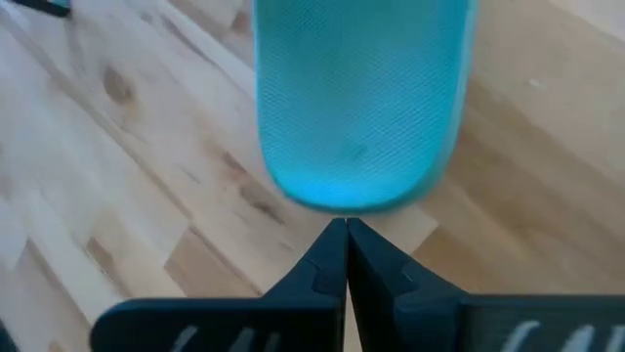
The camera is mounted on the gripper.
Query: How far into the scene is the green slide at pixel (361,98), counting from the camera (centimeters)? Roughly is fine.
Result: 13 cm
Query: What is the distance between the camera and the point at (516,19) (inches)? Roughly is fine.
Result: 5 in
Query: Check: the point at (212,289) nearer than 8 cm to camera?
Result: no
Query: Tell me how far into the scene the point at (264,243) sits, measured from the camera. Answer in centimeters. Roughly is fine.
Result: 17 cm
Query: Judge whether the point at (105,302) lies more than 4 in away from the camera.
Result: yes
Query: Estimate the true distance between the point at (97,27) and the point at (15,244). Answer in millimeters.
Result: 199 mm
